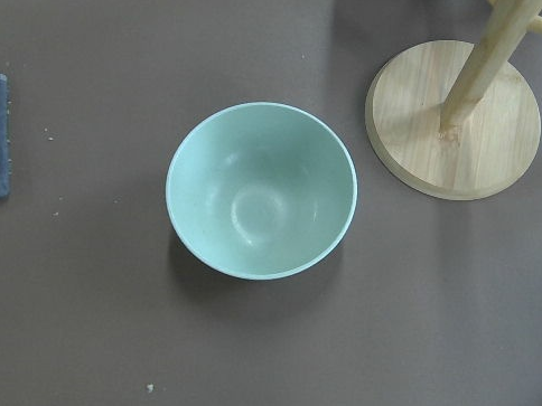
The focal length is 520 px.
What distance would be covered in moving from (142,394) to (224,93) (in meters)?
0.251

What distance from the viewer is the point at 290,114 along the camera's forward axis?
15.13 inches

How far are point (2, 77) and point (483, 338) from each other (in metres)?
0.447

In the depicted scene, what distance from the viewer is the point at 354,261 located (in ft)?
1.313

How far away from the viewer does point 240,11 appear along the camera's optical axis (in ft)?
1.587

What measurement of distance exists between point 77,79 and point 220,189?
0.170 meters

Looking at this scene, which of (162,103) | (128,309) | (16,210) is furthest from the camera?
(162,103)

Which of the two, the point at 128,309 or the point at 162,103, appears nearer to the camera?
the point at 128,309

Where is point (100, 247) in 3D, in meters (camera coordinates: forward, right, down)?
(0.411, -0.132, 0.035)

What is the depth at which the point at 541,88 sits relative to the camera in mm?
448

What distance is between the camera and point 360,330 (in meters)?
0.383

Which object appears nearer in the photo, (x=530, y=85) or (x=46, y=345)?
(x=46, y=345)

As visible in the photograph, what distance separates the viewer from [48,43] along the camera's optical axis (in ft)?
1.563

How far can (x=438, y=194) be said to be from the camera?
1.353 feet

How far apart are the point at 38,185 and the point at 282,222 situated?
0.657 feet

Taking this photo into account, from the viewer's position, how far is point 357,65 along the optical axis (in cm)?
46.1

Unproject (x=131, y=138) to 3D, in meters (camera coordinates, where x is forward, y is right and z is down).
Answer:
(0.442, -0.116, -0.054)

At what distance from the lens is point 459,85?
15.02 inches

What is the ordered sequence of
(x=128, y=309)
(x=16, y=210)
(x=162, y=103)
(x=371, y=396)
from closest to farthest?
(x=371, y=396) < (x=128, y=309) < (x=16, y=210) < (x=162, y=103)

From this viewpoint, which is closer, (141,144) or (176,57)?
(141,144)

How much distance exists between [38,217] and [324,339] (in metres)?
0.243

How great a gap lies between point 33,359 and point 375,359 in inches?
9.81

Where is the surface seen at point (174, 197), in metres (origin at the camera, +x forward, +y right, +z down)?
(0.365, -0.067, -0.004)
